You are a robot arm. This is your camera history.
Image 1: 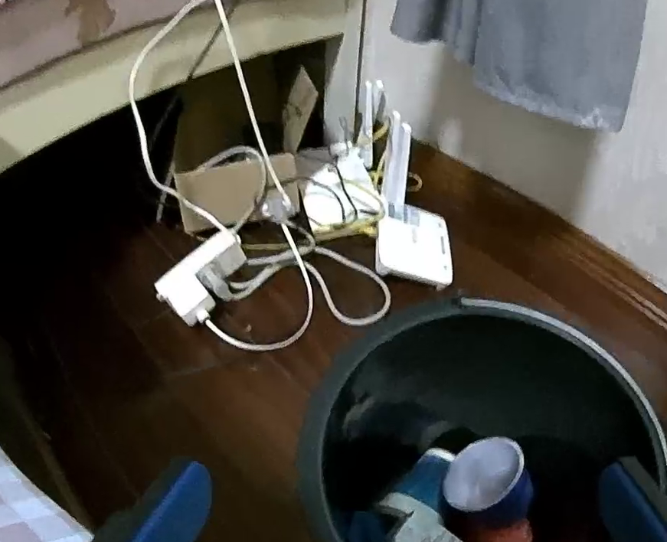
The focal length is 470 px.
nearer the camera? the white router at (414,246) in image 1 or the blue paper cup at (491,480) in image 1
The blue paper cup

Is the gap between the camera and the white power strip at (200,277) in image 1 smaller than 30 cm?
Nope

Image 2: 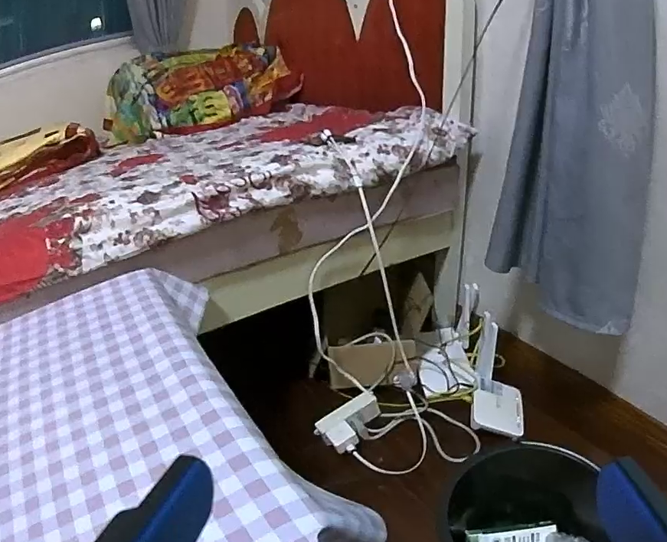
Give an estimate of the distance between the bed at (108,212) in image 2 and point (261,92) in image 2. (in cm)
93.6 cm

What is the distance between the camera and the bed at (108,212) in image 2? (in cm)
67.3 cm

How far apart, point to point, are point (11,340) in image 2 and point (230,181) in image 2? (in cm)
41.6 cm

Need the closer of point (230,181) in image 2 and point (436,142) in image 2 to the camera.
Point (230,181) in image 2

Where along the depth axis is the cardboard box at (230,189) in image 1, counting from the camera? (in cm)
71.1 cm

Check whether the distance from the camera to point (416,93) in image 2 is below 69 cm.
Nope

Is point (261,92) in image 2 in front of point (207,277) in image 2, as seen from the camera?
Nope

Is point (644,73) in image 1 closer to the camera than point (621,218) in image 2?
Yep

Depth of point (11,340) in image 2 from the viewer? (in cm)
51.1 cm

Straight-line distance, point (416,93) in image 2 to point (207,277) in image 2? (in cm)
65.0 cm

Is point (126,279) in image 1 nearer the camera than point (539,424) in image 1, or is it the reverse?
Point (539,424) in image 1

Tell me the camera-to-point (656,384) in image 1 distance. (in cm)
52.6 cm

